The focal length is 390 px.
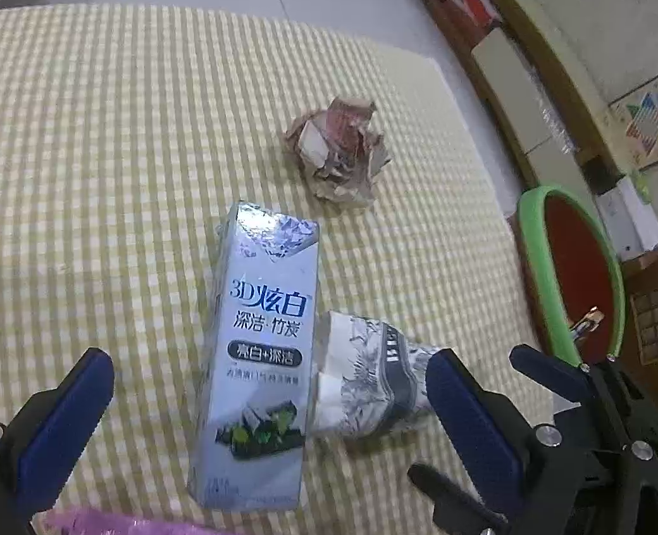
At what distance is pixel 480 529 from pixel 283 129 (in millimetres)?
256

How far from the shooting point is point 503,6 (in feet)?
3.59

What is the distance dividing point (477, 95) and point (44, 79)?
4.866ft

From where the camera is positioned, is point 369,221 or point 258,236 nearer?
point 258,236

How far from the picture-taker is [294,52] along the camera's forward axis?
28.8cm

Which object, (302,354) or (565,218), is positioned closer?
(302,354)

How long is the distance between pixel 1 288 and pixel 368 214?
23.1 cm

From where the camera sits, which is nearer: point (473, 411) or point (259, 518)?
point (473, 411)

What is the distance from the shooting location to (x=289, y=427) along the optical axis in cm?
16.0

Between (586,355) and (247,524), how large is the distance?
457 millimetres

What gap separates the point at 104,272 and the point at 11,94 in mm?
138

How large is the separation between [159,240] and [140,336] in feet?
0.17

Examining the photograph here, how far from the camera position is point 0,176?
0.495 ft

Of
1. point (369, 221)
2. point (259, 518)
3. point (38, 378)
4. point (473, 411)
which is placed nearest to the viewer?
point (473, 411)

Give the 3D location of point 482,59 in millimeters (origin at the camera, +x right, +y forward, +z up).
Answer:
(612, 1241, 767)

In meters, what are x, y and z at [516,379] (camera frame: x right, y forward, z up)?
(0.165, 0.300, -0.097)

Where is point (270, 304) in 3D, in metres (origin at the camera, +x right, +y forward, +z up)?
(-0.026, 0.174, -0.017)

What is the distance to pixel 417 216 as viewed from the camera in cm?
29.2

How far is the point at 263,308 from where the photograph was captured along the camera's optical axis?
171mm

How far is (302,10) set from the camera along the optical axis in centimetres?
101.2

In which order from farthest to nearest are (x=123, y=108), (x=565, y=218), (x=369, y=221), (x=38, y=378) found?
(x=565, y=218) > (x=369, y=221) > (x=123, y=108) > (x=38, y=378)

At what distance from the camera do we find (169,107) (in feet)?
0.71

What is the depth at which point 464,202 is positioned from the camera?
1.083ft
